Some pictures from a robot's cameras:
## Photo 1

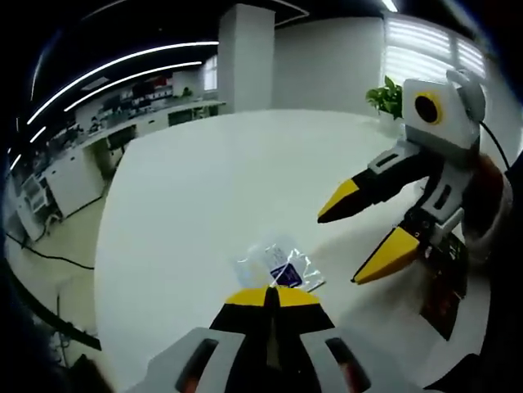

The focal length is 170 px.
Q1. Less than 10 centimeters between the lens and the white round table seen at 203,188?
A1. Nope

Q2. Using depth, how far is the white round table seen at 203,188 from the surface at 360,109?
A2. 278.0 centimeters

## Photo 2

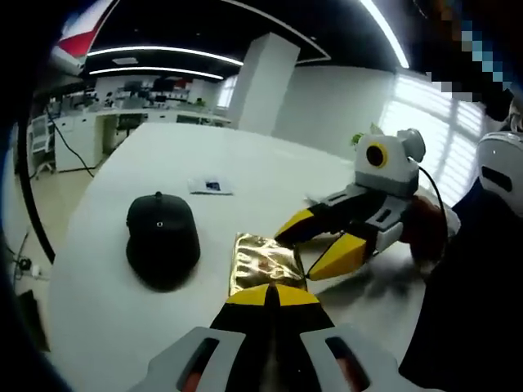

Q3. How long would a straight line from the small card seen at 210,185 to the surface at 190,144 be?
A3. 28.6 centimeters

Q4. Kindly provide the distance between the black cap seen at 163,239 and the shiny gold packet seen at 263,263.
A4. 8.3 centimeters

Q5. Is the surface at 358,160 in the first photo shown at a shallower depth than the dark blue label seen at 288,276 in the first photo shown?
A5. Nope

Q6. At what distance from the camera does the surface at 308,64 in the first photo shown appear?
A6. 230.6 centimeters

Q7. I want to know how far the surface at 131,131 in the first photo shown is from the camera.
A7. 155.2 centimeters

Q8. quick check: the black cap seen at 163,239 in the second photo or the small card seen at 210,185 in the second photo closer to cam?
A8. The black cap

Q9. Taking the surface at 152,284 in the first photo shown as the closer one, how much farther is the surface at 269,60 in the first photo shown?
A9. 197.9 centimeters

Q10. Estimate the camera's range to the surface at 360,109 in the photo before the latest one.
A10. 208.7 centimeters

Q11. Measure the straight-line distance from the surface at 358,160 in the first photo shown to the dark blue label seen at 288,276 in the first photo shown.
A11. 34.2 centimeters

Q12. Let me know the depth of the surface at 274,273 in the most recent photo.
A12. 13.4 centimeters

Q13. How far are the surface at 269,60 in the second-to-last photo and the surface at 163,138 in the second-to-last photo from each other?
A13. 270.4 centimeters

